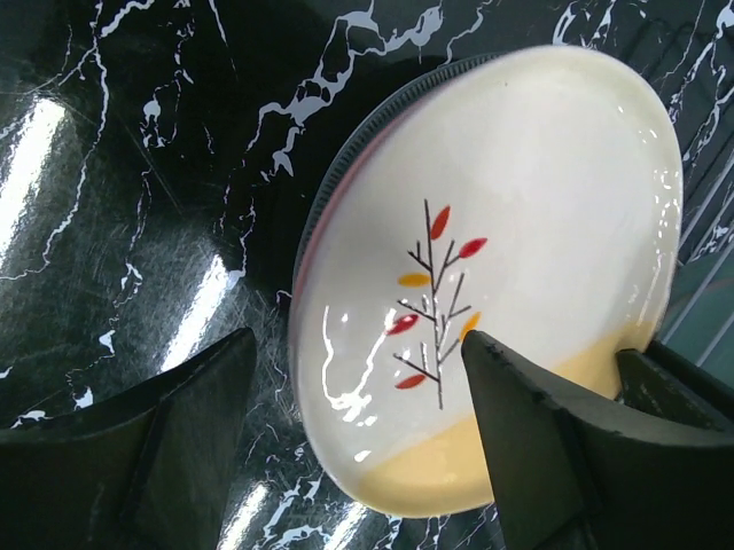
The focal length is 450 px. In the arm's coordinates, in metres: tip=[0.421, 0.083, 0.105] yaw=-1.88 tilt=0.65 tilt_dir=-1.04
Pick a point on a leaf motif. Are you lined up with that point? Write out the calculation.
Leaf motif: at (444, 218)
Where the gripper would land if lowered straight down: (350, 324)
Gap right in the image ≈ 0.036 m
Gap up in the image ≈ 0.035 m
Image right, in the arm's axes = (cos(yaw), sin(yaw)) = (cos(-1.88), sin(-1.88)) = (-0.304, -0.953)
Image up, in the arm's axes = (-sin(yaw), cos(yaw)) = (0.953, -0.304)
Move = gap right × image right + gap up × image up = 0.036 × (-0.304, -0.953) + 0.035 × (0.953, -0.304) = (0.022, -0.045) m
Goal = tip + move = (0.421, 0.083) + (0.022, -0.045) = (0.443, 0.038) m
Distance to move = √(0.022² + (-0.045)²) = 0.050 m
Lined up (within 0.02 m)? 0.050 ≥ 0.02, so no
